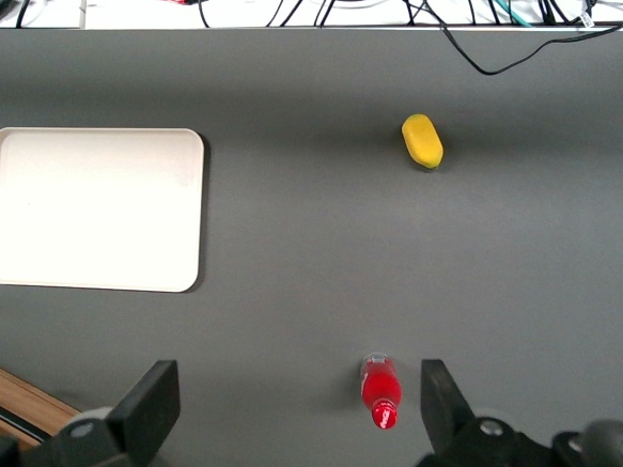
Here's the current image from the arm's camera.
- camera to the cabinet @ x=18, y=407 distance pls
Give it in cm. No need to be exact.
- roughly 64 centimetres
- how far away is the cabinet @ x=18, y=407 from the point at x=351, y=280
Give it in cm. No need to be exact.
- roughly 54 centimetres
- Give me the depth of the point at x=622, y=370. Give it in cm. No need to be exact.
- roughly 61 centimetres
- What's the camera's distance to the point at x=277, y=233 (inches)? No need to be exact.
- roughly 26 inches
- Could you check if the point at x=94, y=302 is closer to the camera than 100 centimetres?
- yes
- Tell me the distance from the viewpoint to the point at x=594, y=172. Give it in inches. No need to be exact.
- roughly 25 inches
